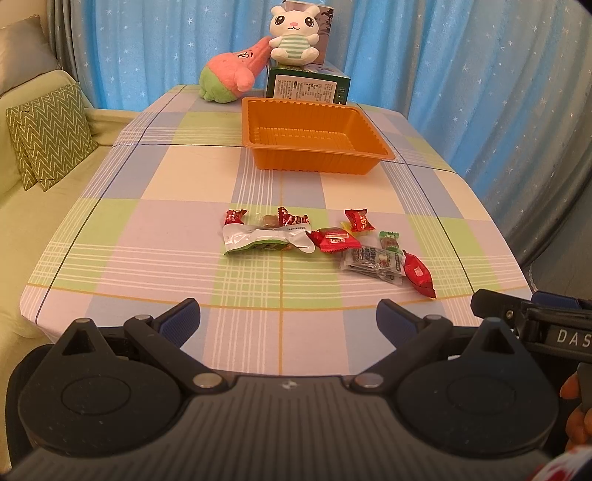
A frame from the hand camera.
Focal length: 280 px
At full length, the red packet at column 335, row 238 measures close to 52 millimetres.
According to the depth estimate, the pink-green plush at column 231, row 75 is 617 millimetres from the camera.
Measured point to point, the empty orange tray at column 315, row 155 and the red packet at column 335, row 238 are 184 millimetres apart.
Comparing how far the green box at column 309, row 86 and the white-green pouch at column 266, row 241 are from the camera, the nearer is the white-green pouch.
